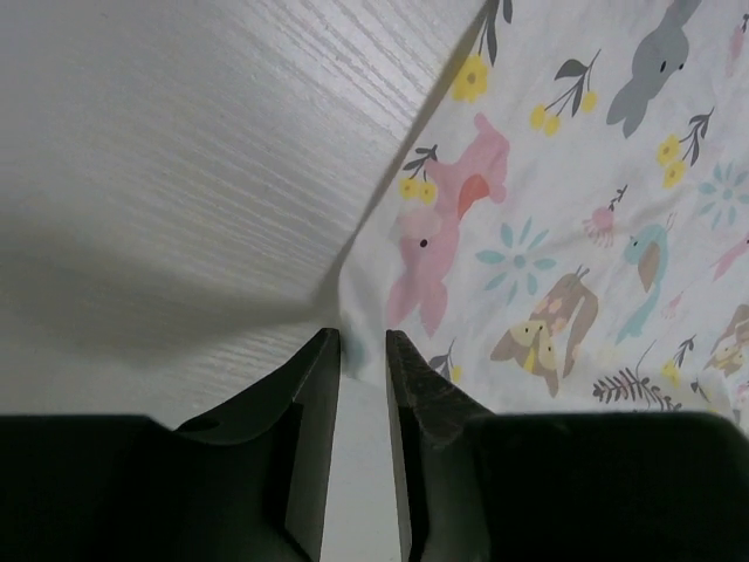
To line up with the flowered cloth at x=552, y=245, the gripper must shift right.
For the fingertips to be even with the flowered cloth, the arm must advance 2 inches.
